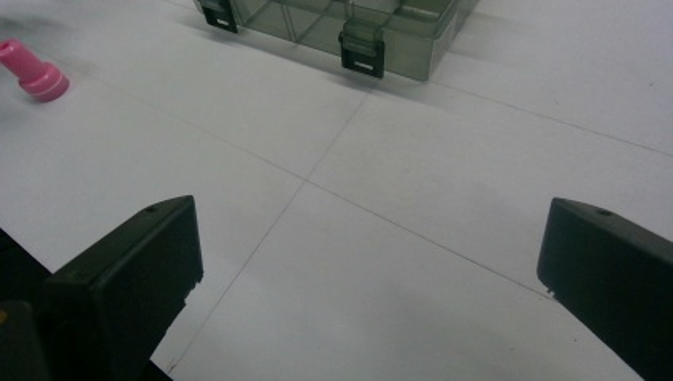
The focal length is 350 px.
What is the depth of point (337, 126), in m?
0.20
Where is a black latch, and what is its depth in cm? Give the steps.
Location: (361, 37)
Edges: (359, 72), (363, 23)
Size in pixels = sqrt((363 - 359)**2 + (72 - 23)**2) = 49 px
Actual size ~ 2.9 cm
Distance = focal length * actual size / size in pixels = 350 * 2.9 / 49 = 20.7 cm
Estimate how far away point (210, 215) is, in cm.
18.5
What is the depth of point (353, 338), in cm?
14.6
